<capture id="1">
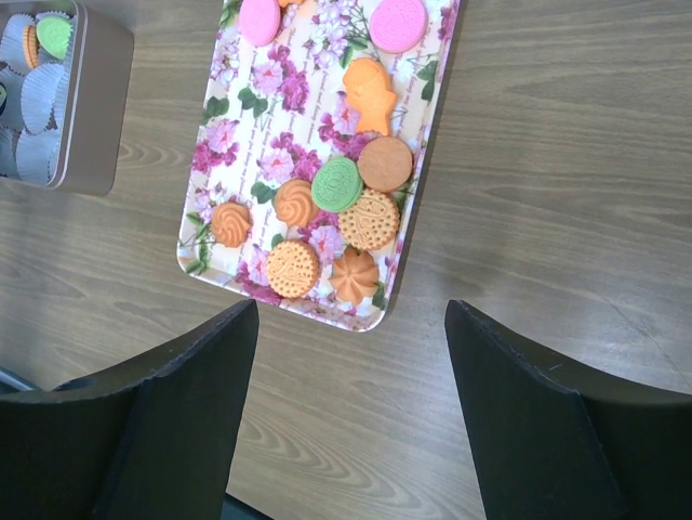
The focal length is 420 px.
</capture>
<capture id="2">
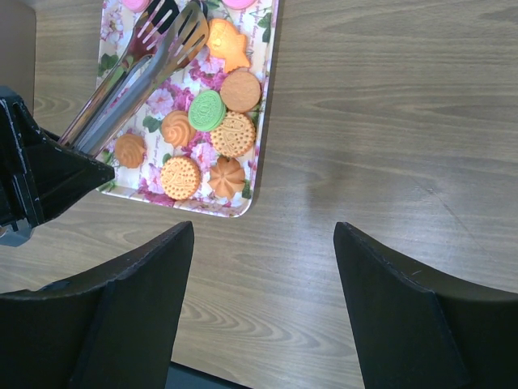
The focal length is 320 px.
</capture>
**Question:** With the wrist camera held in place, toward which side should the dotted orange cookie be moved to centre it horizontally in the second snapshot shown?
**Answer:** right

